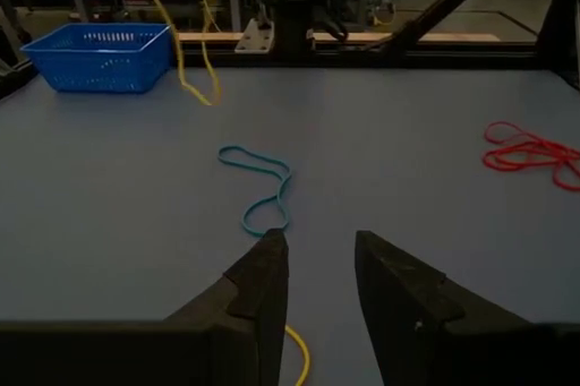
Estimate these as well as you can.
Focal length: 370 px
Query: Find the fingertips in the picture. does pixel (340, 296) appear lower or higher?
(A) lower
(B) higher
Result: A
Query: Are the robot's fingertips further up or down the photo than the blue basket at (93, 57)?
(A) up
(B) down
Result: B
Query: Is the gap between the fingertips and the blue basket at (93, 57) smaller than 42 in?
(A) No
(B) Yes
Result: B
